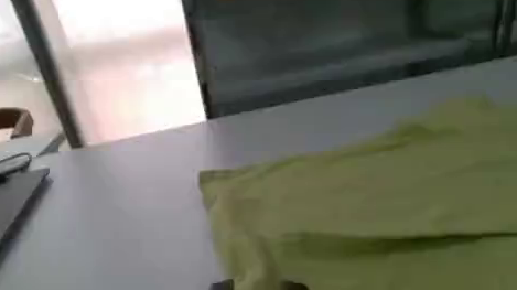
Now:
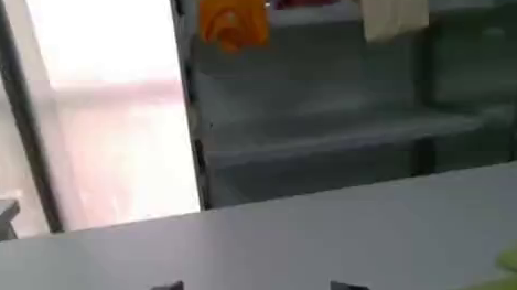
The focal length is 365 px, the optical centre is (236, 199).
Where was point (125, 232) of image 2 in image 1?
[148, 138]
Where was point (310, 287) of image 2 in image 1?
[270, 150]
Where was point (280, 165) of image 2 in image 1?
[282, 102]
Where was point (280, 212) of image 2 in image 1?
[261, 116]
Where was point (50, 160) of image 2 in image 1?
[76, 112]
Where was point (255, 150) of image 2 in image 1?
[254, 85]
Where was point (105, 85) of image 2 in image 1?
[118, 38]
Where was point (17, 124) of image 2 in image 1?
[44, 80]
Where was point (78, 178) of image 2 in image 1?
[102, 127]
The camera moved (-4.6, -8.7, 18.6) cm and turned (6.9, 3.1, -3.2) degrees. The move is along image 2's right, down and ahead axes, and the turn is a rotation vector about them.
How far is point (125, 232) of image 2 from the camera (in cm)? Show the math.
In image 1: (148, 138)
Lens distortion: small
Corrected for the turn = (148, 138) rotated by (-6.9, -3.1, 3.2) degrees = (130, 177)
Parallax in y = 177 - 232 = -55 px
Pixels from centre = 177 - 199 = -22 px
Depth = (focal length * move down - pixels from centre * move ahead) / parallax = (365 * (-8.7) - (-22) * 18.6) / (-55) = (-3175.5 - (-409.2)) / (-55) = -2766.3 / (-55) = 50.3 cm
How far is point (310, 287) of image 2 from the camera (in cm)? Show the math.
In image 1: (270, 150)
Lens distortion: small
Corrected for the turn = (270, 150) rotated by (-6.9, -3.1, 3.2) degrees = (251, 196)
Parallax in y = 196 - 287 = -91 px
Pixels from centre = 196 - 199 = -3 px
Depth = (focal length * move down - pixels from centre * move ahead) / parallax = (365 * (-8.7) - (-3) * 18.6) / (-91) = (-3175.5 - (-55.8)) / (-91) = -3119.7 / (-91) = 34.3 cm
